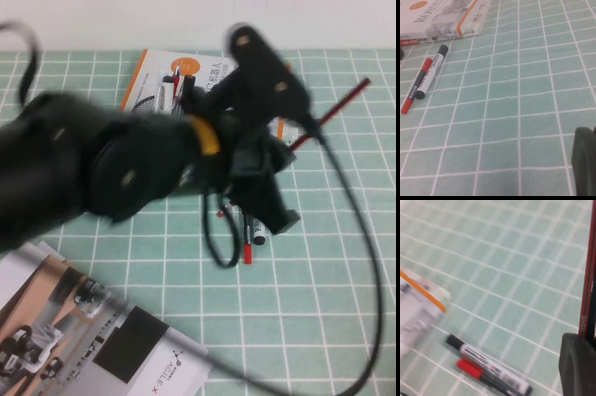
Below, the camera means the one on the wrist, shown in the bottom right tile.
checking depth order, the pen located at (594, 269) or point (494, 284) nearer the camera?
The pen located at (594, 269)
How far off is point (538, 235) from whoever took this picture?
46.6 cm
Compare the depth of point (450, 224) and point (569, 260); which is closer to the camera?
Point (569, 260)
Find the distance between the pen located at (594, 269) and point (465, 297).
34.1 cm
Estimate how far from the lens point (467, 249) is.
48.9 cm
